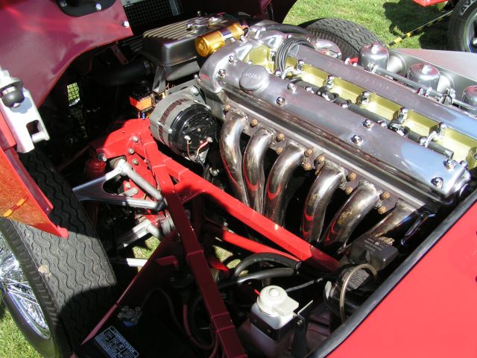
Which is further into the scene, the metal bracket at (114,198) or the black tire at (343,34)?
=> Of the metal bracket at (114,198) and the black tire at (343,34), the more distant from the viewpoint is the black tire.
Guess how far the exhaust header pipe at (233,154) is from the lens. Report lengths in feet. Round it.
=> Looking through the camera, the exhaust header pipe at (233,154) is about 6 ft away.
